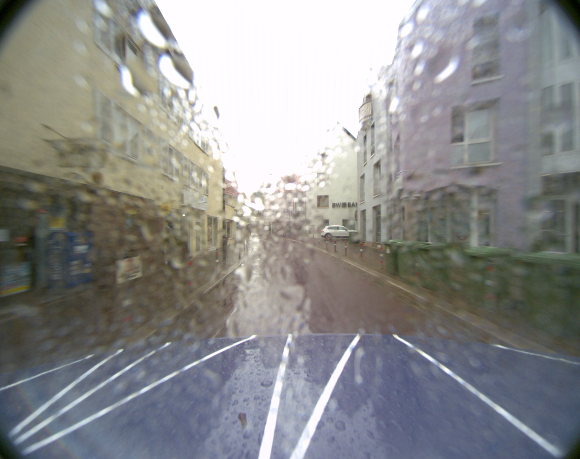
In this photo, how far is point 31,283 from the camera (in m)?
4.22

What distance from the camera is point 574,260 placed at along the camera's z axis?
27.8 ft

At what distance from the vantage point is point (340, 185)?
89.4ft

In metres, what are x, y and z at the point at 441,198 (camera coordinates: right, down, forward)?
(7.88, -1.75, 10.66)

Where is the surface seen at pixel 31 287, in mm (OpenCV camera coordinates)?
(-5343, 1145, 4196)

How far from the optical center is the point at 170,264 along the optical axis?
8.01 meters

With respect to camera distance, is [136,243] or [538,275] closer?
[538,275]

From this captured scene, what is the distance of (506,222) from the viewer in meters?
6.76

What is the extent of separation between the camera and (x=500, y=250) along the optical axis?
681cm

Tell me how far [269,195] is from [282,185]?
315cm

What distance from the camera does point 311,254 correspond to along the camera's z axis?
12654mm

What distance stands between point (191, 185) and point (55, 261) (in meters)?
6.96

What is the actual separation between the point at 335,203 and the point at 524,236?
21.2 meters

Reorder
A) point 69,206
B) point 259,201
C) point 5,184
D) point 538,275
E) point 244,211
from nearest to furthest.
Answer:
1. point 538,275
2. point 5,184
3. point 69,206
4. point 244,211
5. point 259,201

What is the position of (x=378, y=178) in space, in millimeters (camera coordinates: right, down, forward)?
(5952, -3562, 13796)

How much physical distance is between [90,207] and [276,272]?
18.7 ft

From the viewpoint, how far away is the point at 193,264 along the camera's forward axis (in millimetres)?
9500

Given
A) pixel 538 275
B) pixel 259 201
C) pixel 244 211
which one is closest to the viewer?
pixel 538 275

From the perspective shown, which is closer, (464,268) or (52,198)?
(464,268)

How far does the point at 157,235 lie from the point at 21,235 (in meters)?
3.90

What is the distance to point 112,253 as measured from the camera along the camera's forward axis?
5819mm

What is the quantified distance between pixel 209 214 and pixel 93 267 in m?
8.61

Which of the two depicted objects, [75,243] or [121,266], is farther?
[121,266]
